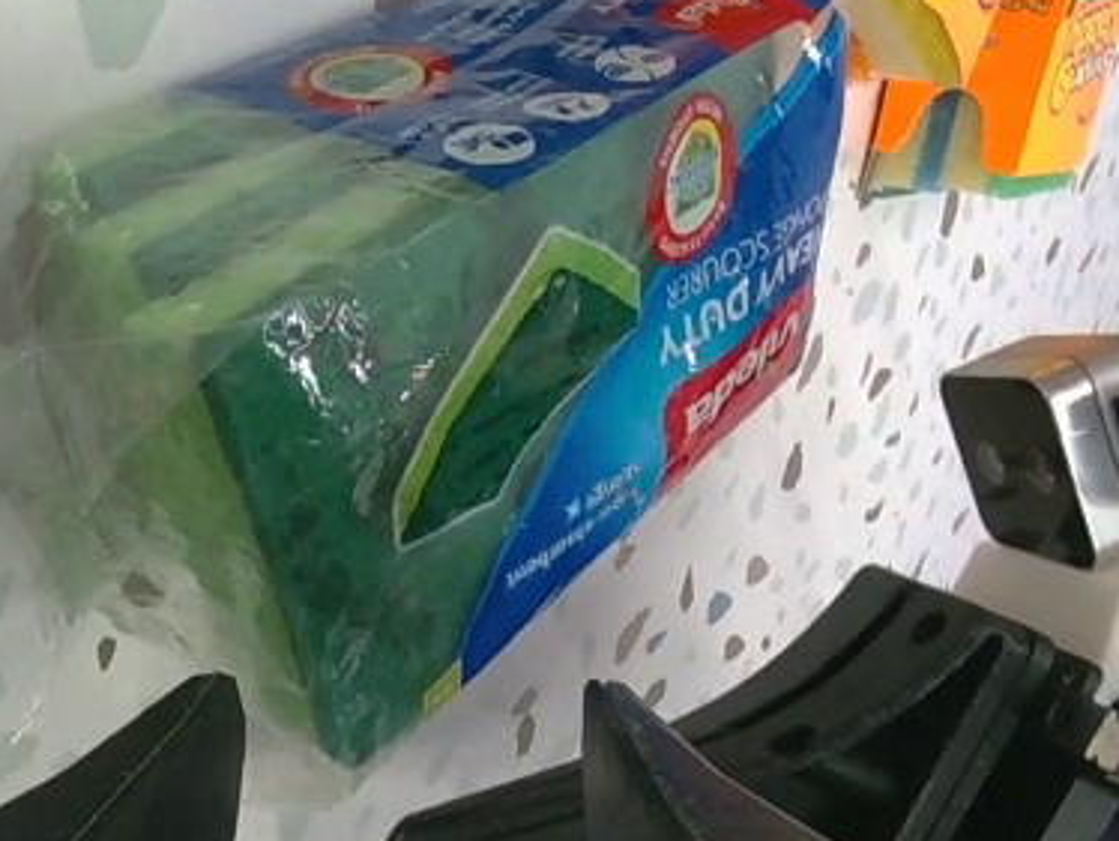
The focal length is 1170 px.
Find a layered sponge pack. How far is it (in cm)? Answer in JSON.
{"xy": [396, 303], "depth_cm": 13.5}
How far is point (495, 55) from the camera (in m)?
0.172
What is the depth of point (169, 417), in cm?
12.9
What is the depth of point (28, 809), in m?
0.101
